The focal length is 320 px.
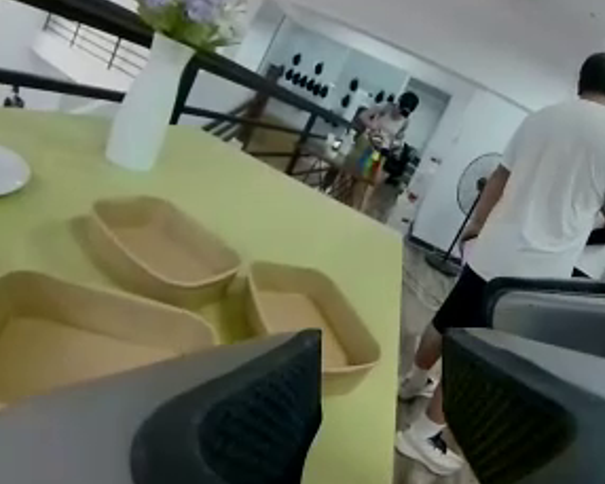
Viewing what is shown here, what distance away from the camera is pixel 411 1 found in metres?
3.011

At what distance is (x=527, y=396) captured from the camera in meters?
0.063

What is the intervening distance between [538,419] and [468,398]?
39 mm

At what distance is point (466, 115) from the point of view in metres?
3.202

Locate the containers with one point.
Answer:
(58,345)

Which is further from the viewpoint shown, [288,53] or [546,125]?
[288,53]

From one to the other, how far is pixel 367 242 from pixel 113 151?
0.561 metres

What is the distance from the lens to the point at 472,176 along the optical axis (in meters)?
3.207

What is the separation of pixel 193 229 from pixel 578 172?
3.331 ft

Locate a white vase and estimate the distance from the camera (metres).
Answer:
[147,104], 0.521 metres

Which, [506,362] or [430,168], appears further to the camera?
[430,168]

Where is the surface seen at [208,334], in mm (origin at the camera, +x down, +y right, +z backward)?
(77, -78, -272)

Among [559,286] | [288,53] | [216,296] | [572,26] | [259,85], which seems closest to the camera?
[559,286]

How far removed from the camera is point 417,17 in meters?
3.048

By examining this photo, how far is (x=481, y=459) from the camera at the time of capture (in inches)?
3.37

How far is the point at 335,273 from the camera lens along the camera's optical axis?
1.801 ft

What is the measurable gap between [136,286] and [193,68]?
98.7cm

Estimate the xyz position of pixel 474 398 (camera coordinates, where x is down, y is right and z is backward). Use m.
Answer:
(0.053, 0.052, -0.091)

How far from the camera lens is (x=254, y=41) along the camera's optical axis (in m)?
4.613
